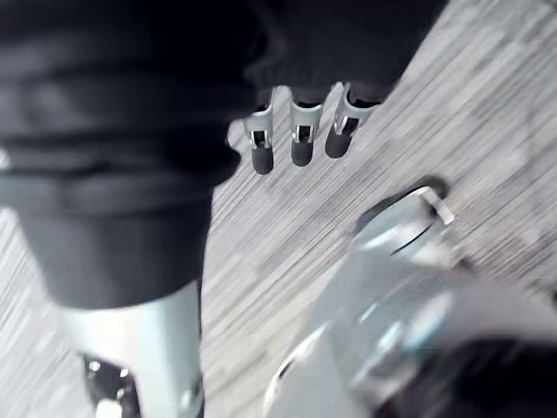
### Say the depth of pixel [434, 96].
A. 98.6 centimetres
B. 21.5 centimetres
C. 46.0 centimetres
C

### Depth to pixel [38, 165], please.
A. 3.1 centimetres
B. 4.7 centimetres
B

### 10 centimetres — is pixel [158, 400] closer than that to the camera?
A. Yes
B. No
A

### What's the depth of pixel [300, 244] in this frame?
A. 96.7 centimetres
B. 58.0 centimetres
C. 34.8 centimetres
B

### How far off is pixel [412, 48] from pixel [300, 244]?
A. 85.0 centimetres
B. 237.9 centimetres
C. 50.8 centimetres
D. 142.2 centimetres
C

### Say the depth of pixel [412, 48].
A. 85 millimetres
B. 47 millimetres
A

